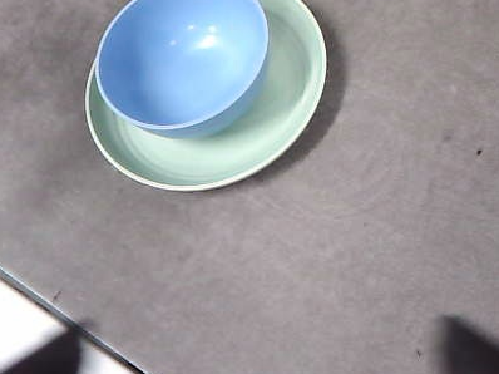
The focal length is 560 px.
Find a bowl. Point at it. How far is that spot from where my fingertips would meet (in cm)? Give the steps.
Where the fingertips would meet: at (267, 335), depth ≈ 12.3 cm
Bowl: at (182, 53), depth ≈ 47.2 cm
Ahead = object depth − fingertip depth = 47.2 − 12.3 = 34.9 cm
Right of the fingertips ≈ -6.9 cm
Down from the fingertips ≈ -15.1 cm
Total distance = √(ahead² + right² + down²) = √(34.9² + (-6.9)² + (-15.1)²) = 38.6 cm
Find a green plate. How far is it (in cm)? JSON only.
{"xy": [198, 163], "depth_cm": 44.1}
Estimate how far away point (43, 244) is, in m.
0.452
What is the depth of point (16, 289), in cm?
44.2
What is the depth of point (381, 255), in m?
0.389
